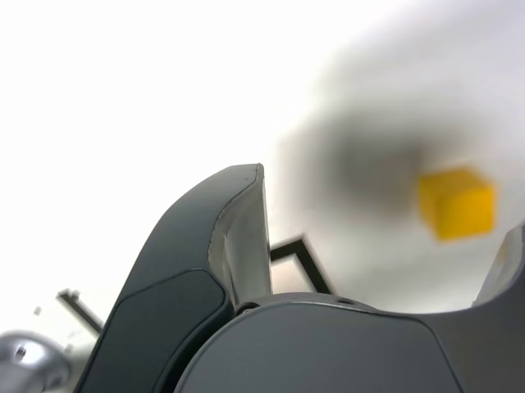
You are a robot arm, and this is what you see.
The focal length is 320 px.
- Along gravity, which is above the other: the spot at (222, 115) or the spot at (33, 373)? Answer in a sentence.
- The spot at (33, 373) is higher.
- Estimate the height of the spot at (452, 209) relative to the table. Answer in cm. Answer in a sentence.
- It's 3.7 centimeters up.
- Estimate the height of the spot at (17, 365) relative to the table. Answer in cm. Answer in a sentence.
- Its height is 2.3 centimeters.
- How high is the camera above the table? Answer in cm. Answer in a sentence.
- The camera is at 25.3 centimeters.
